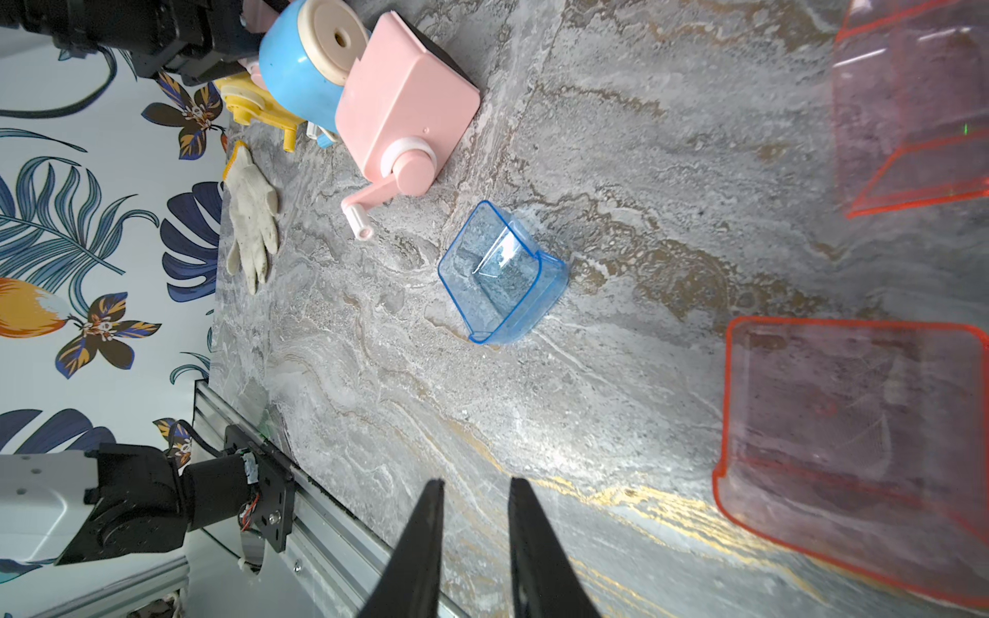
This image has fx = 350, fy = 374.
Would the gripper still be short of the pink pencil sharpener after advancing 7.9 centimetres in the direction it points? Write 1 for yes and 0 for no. 1
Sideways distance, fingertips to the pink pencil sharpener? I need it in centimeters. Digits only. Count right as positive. -4.3
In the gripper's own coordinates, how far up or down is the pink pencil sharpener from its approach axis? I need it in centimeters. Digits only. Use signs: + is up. +9.1
